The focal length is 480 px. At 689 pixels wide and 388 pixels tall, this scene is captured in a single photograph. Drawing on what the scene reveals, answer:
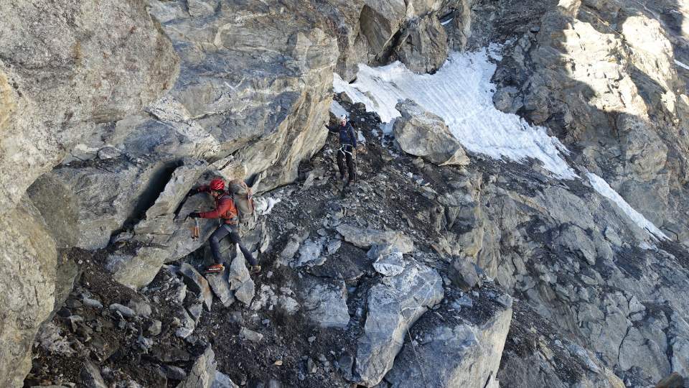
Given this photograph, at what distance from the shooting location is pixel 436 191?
51.9 feet

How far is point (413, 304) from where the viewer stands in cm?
997

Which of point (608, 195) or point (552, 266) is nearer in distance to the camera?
point (552, 266)

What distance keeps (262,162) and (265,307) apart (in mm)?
3751

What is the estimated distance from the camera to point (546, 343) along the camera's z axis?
12352 mm

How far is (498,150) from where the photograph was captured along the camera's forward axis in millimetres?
23828

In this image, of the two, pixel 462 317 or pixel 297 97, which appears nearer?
pixel 462 317

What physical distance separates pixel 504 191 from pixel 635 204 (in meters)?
9.48

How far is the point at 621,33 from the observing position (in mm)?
30500

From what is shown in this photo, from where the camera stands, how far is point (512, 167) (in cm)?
2242

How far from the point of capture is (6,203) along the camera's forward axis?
4.78m

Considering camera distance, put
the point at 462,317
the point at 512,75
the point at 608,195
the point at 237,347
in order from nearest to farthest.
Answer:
the point at 237,347 < the point at 462,317 < the point at 608,195 < the point at 512,75

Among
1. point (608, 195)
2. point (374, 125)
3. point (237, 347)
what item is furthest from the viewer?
point (608, 195)

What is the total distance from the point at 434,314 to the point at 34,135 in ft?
25.8

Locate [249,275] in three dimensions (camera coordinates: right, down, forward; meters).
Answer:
(-1.89, 1.62, 9.50)

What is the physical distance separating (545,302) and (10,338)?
17552 millimetres

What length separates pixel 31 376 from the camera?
551 centimetres

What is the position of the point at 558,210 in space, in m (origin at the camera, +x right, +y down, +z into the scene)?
(9.16, 0.69, 20.48)

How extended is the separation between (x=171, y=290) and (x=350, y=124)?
23.5 feet

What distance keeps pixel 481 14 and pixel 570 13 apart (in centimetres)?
533

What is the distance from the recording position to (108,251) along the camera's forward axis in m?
7.96

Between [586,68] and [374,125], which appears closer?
[374,125]

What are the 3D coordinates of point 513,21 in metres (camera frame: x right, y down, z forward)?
(10.86, -11.05, 30.78)
